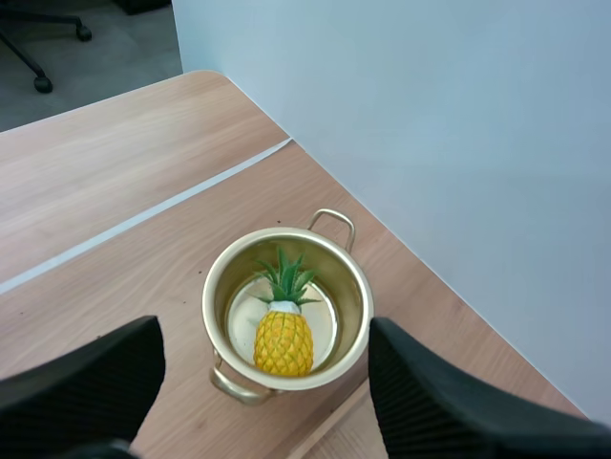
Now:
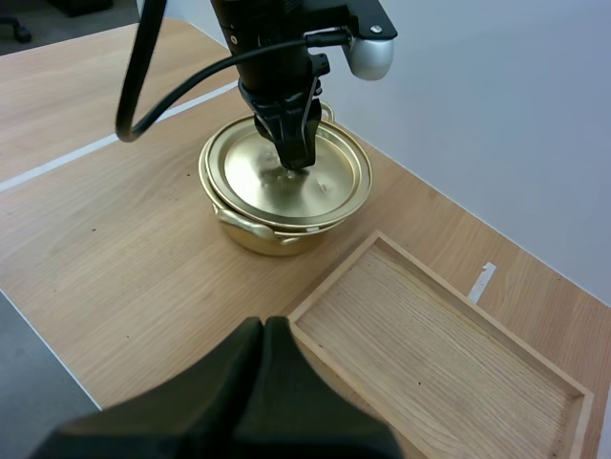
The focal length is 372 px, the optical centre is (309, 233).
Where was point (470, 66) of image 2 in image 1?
[512, 199]
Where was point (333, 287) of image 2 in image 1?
[331, 427]
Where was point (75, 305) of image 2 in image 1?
hidden
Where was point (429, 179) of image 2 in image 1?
[456, 287]
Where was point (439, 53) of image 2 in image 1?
[479, 177]
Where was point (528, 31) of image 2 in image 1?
[583, 186]
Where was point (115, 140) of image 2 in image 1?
[132, 225]
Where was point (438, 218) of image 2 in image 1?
[460, 337]
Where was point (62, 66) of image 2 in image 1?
[94, 132]
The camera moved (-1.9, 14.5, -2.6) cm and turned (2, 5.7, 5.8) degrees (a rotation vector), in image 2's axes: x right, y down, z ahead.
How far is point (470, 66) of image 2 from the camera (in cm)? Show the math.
Same point in image 1: (512, 199)
Lens distortion: small
Corrected for the turn = (512, 199) rotated by (-2, -5.7, -5.8) degrees = (462, 196)
Shift in y = 196 − 66 = 130 px
Pixels from centre = 196 − 233 = -37 px
Depth = (focal length × move down − pixels from centre × move ahead) ÷ shift = (372 × 14.5 − (-37) × (-2.6)) ÷ 130 = (5394 − 96.2) ÷ 130 = 5297.8 ÷ 130 = 40.8 cm
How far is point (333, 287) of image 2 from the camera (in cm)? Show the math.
Same point in image 1: (331, 427)
Lens distortion: small
Corrected for the turn = (331, 427) rotated by (-2, -5.7, -5.8) degrees = (315, 442)
Shift in y = 442 − 287 = 155 px
Pixels from centre = 442 − 233 = 209 px
Depth = (focal length × move down − pixels from centre × move ahead) ÷ shift = (372 × 14.5 − 209 × (-2.6)) ÷ 155 = (5394 − (-543.4)) ÷ 155 = 5937.4 ÷ 155 = 38.3 cm
